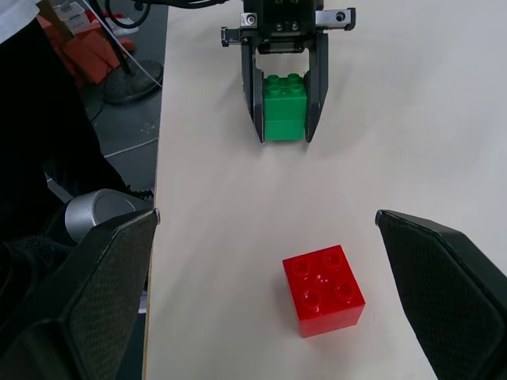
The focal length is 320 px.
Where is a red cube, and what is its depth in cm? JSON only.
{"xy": [324, 289], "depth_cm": 14.1}
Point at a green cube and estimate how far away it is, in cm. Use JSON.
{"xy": [284, 107], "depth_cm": 22.2}
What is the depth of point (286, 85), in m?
0.232
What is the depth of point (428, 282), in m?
0.074
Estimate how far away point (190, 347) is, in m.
0.166
